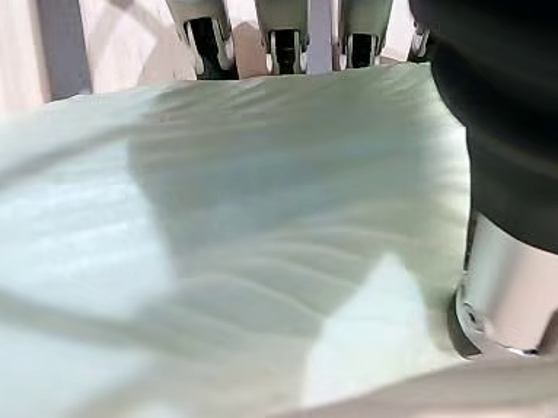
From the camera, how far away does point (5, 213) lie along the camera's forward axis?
10.9cm

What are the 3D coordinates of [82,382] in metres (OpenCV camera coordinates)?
(-0.039, 0.035, 0.098)

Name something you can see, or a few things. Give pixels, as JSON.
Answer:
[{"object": "cabbage", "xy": [209, 249]}]

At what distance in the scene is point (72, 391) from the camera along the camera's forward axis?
0.098 m

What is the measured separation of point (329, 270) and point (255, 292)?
0.018 m

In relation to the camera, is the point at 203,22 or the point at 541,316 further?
the point at 203,22

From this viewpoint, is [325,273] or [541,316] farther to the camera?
[325,273]

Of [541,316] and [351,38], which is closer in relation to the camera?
[541,316]

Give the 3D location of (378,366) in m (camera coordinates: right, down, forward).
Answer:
(0.021, 0.033, 0.097)

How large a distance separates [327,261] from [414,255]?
0.069ft

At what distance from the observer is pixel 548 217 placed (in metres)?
0.059

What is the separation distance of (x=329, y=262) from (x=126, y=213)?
4.9 cm

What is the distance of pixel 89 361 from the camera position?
0.099 m

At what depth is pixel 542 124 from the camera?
5.1 cm

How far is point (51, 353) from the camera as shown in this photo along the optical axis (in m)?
0.100

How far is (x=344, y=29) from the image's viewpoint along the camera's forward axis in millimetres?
137

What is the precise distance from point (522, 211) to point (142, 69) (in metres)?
0.112

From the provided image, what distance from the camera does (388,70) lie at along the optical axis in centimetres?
12.1
